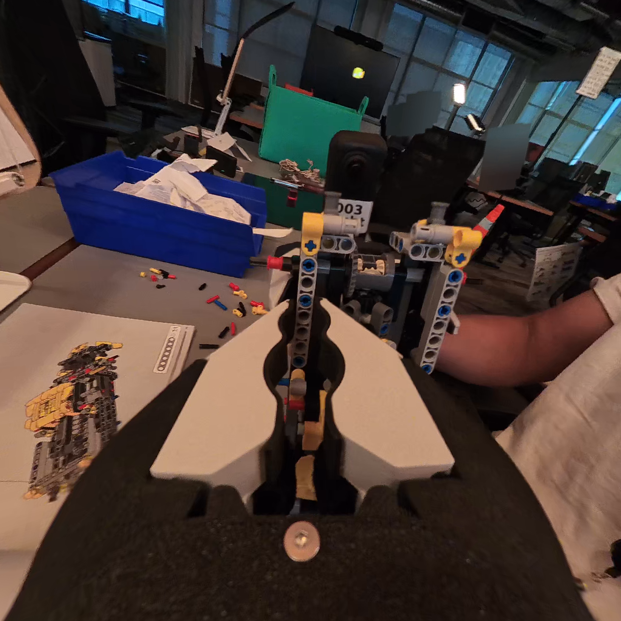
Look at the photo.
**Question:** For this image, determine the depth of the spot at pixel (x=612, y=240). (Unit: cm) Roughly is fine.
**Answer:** 202 cm

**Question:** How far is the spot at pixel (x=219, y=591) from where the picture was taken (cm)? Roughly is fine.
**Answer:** 4 cm

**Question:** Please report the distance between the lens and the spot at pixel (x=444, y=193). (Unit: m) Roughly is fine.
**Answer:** 1.16 m

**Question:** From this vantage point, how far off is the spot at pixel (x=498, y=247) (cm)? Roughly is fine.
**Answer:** 426 cm

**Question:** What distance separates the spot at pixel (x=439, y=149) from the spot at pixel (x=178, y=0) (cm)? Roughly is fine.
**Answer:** 648 cm

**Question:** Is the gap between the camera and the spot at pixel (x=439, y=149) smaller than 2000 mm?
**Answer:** yes

